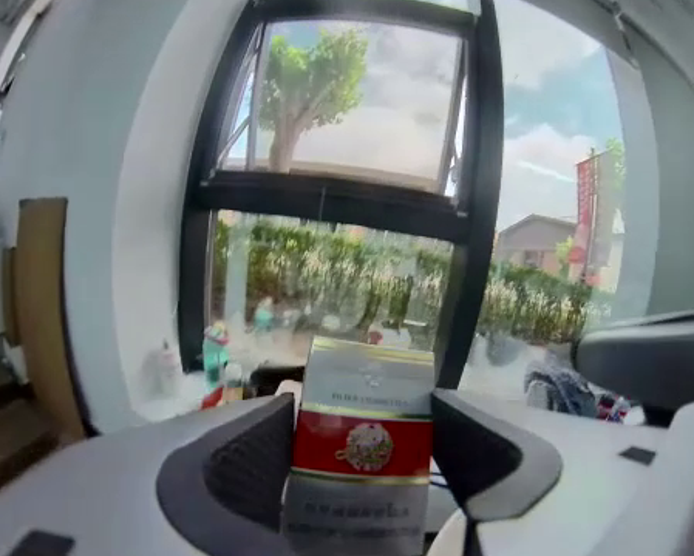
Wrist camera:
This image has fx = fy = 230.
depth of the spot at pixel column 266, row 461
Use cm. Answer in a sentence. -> The spot at pixel column 266, row 461 sits 8.1 centimeters from the camera.
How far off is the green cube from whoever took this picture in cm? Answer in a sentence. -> This image doesn't seem to have a green cube in it.
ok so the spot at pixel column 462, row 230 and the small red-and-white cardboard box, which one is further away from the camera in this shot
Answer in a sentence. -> Of the spot at pixel column 462, row 230 and the small red-and-white cardboard box, the one farther from the camera is the spot at pixel column 462, row 230.
